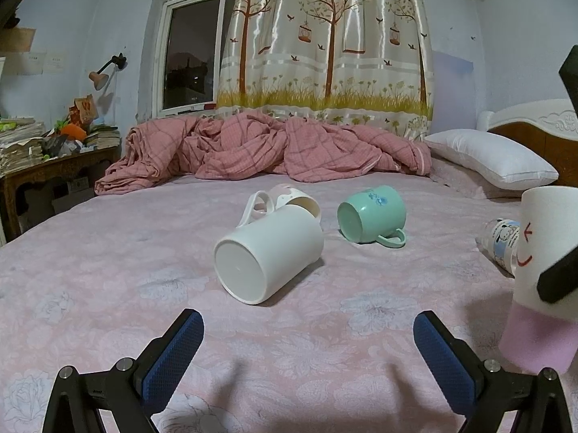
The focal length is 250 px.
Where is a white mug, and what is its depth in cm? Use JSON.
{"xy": [268, 252], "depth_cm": 22.9}
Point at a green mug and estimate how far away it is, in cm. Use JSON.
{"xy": [372, 215], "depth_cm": 37.6}
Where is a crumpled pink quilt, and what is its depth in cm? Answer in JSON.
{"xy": [259, 147], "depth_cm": 94.9}
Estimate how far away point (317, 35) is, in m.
1.038
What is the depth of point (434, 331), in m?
0.088
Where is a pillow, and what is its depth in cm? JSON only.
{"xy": [489, 159], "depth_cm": 69.9}
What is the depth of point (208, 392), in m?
0.137
